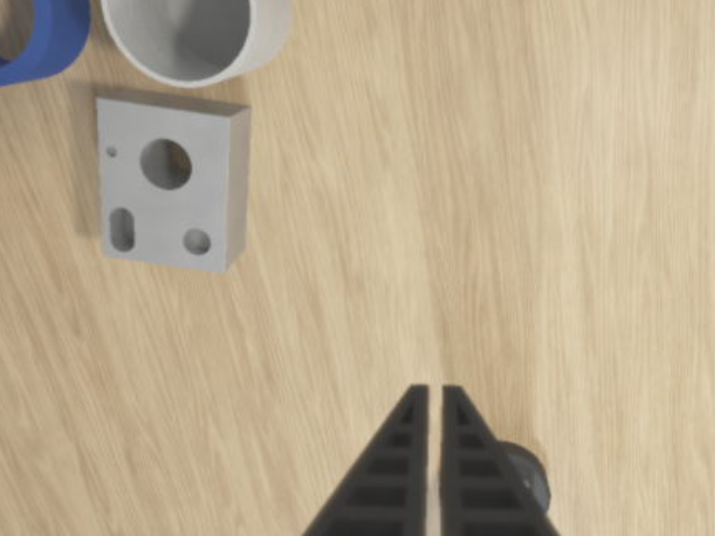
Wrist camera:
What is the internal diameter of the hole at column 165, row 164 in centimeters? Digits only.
3.2
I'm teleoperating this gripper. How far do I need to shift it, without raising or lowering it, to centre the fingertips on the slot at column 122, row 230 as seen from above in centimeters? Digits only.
20.6
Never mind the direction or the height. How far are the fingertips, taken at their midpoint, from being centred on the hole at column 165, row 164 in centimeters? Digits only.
16.8
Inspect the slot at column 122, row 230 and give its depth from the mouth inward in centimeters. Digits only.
2.3
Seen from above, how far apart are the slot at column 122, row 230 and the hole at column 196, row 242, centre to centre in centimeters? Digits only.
4.7
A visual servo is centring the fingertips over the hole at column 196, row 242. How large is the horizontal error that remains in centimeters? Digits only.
16.2
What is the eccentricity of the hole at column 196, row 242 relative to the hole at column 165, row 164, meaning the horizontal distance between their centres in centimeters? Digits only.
5.1
